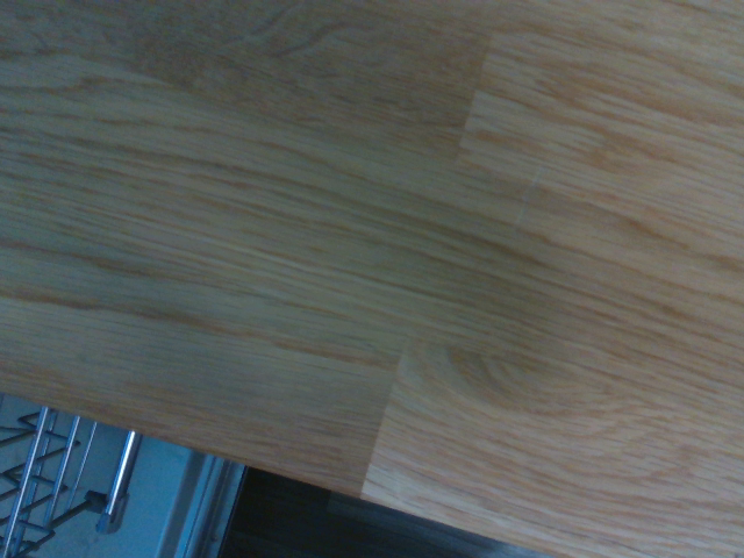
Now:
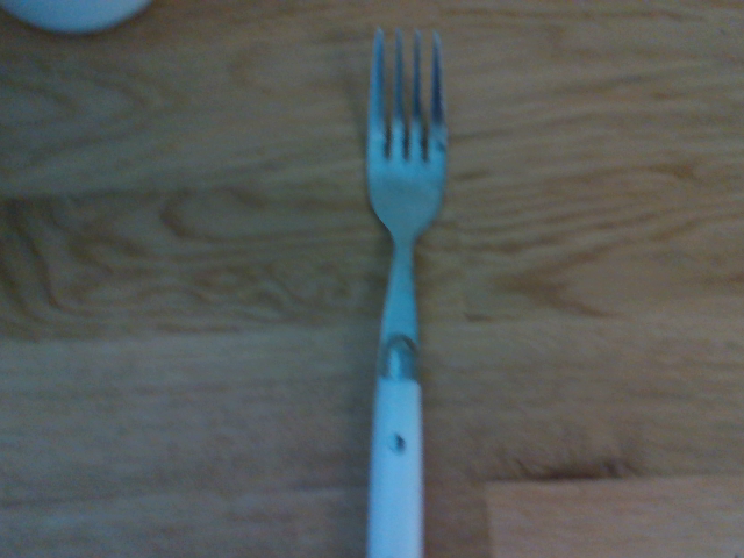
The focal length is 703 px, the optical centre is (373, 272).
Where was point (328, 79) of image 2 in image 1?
out of view
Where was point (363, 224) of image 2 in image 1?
out of view
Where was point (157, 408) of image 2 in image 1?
out of view
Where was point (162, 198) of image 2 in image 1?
out of view
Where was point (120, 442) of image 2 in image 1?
out of view
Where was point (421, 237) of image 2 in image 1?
out of view
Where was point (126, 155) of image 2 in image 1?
out of view
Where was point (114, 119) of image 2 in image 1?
out of view
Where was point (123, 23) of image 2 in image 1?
out of view
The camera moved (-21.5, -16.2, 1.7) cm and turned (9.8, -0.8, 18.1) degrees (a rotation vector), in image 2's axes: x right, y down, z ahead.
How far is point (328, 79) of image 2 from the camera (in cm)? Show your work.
Match in image 1: out of view, so can't triangulate
Depth by eye ≈ 26.4 cm
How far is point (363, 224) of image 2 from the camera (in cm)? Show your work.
Match in image 1: out of view, so can't triangulate
Depth by eye ≈ 25.1 cm
